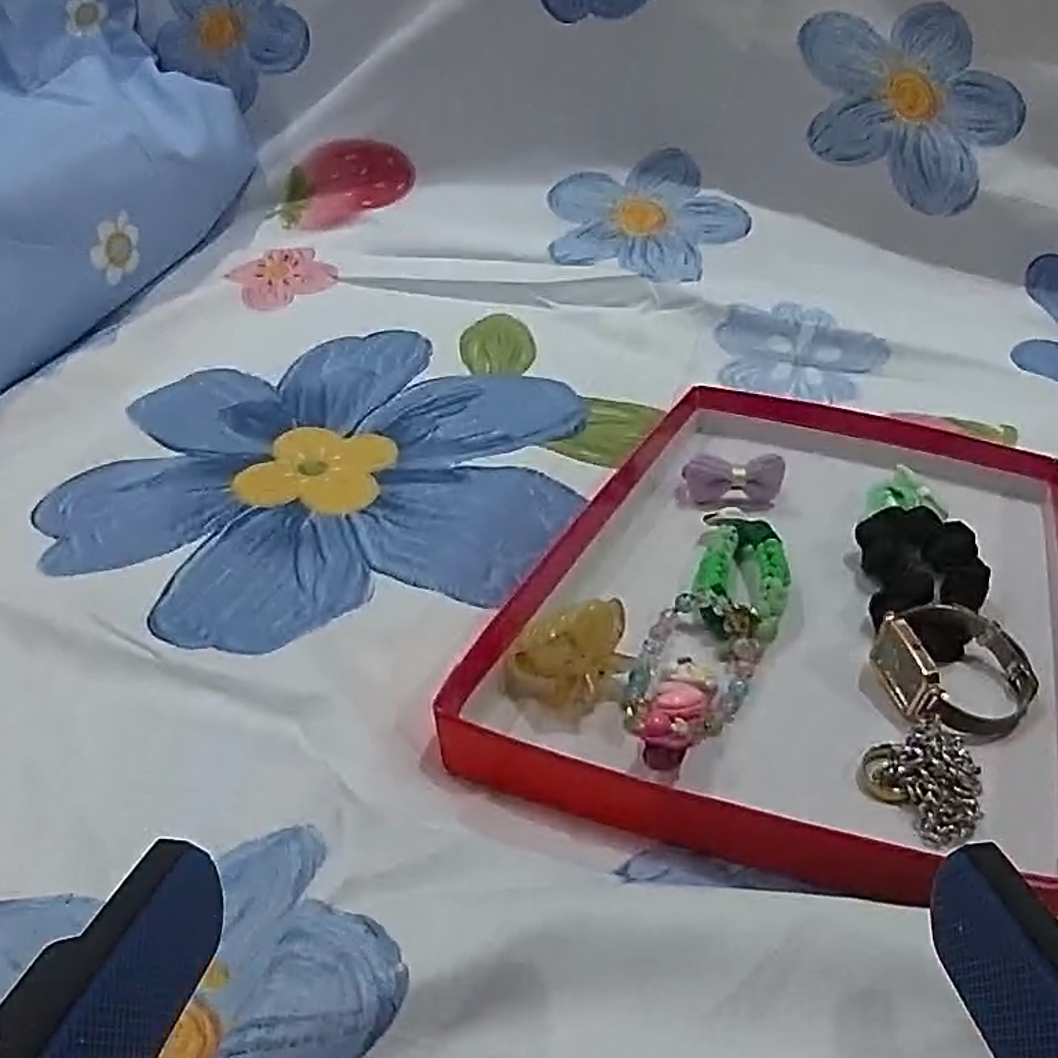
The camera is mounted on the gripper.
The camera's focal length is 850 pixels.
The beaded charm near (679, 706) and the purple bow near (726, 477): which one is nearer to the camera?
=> beaded charm
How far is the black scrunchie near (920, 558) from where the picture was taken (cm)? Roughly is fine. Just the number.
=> 35
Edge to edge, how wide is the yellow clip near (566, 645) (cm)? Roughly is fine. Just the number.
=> 4
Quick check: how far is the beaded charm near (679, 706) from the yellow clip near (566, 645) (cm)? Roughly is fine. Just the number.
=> 4
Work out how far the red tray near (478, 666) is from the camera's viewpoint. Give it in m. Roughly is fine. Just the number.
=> 0.29
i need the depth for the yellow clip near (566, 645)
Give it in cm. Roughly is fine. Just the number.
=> 29
